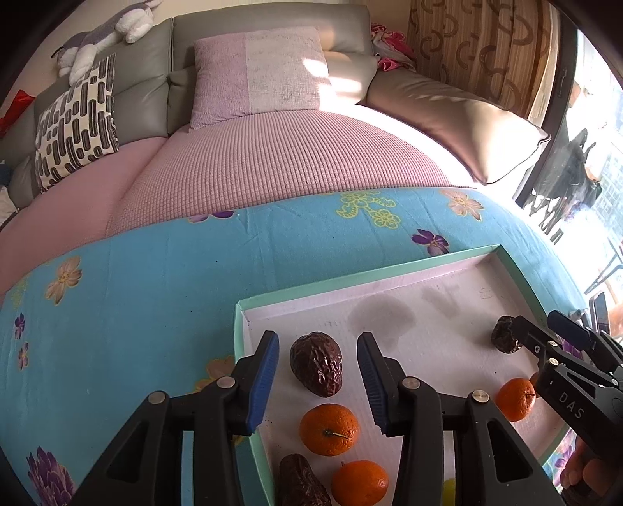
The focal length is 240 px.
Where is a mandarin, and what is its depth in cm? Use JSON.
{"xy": [329, 429], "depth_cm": 11.8}
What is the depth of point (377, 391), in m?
0.080
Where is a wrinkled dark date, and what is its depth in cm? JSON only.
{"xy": [316, 364], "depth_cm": 14.3}
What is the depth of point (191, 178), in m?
0.320
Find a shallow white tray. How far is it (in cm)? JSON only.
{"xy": [428, 265], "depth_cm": 20.3}
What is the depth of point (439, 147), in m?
0.430
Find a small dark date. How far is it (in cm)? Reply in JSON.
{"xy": [502, 335], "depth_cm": 15.9}
